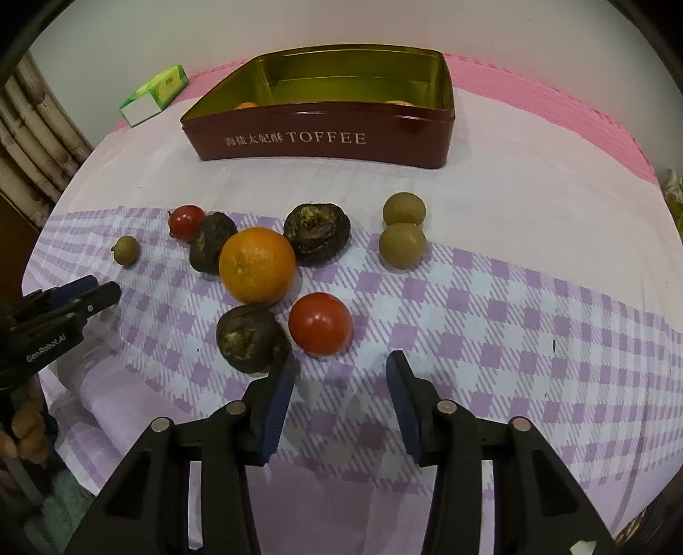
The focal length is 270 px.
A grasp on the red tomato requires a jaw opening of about 0.029 metres.
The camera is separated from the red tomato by 0.113 metres.
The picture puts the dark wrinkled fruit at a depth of 0.118 metres.
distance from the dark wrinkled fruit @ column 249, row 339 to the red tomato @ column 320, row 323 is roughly 0.035 metres
